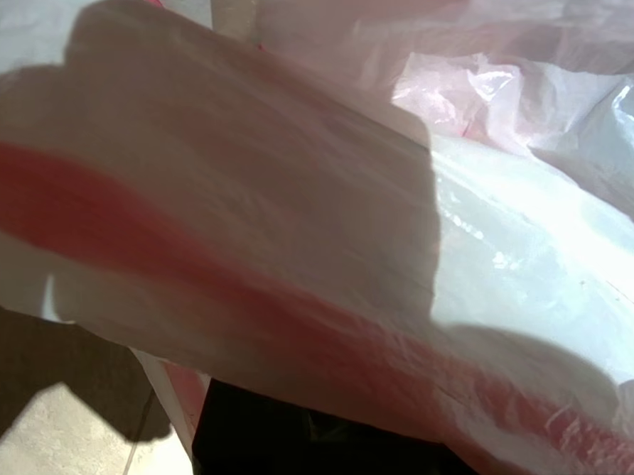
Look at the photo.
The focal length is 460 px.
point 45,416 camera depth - 0.341 m
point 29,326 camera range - 0.344 m
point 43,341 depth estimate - 0.344 m
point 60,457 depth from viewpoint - 0.341 m
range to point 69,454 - 0.342 m
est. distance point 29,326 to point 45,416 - 0.071 m
